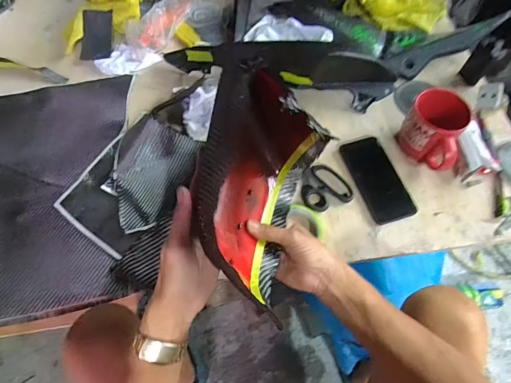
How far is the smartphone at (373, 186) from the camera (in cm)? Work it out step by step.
Edges: (356, 139), (397, 220)
True span across the view ≈ 16.2 cm
Span in pixels = √((397 − 356)² + (220 − 139)²) = 91 px
Focal length ≈ 340 px
Distance from the camera = focal length × true span / span in pixels = 340 × 16.2 / 91 = 60.5 cm
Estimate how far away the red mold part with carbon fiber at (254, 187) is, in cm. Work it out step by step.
Edges: (225, 67), (281, 328)
True span across the view ≈ 31.8 cm
Span in pixels = √((281 − 225)² + (328 − 67)²) = 267 px
Distance from the camera = focal length × true span / span in pixels = 340 × 31.8 / 267 = 40.5 cm
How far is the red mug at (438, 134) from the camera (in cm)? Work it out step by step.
Edges: (455, 92), (419, 162)
True span across the view ≈ 13.7 cm
Span in pixels = √((455 − 419)² + (162 − 92)²) = 79 px
Distance from the camera = focal length × true span / span in pixels = 340 × 13.7 / 79 = 59.0 cm
